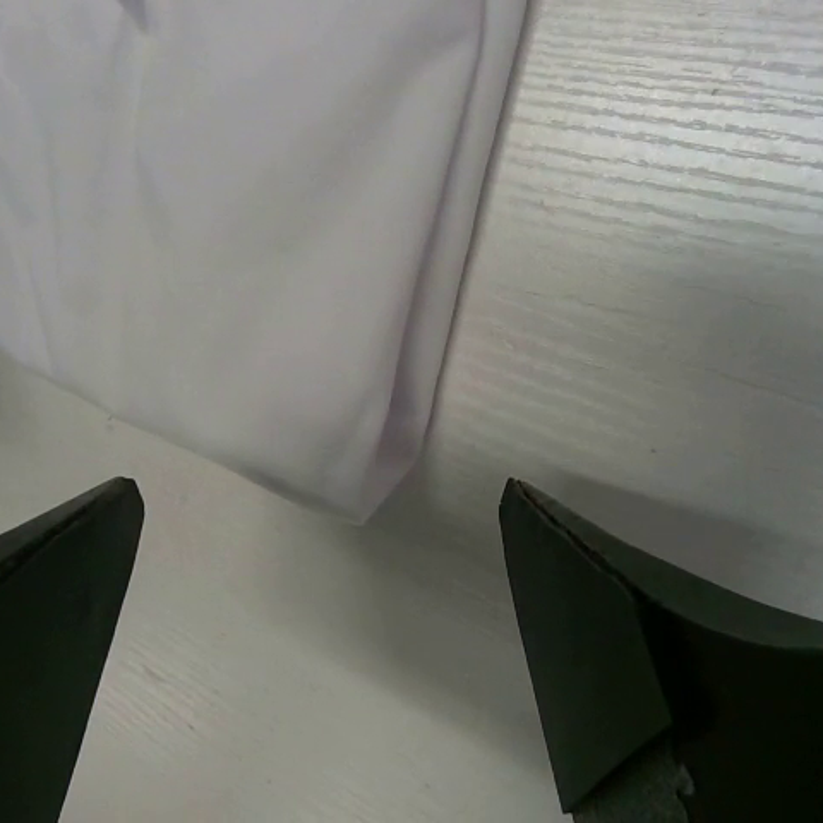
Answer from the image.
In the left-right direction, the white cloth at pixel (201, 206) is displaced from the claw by 40 mm left.
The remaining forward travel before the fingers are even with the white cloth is 100 mm.
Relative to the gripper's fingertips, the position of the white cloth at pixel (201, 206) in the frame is higher.
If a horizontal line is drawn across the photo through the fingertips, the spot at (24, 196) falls above it.
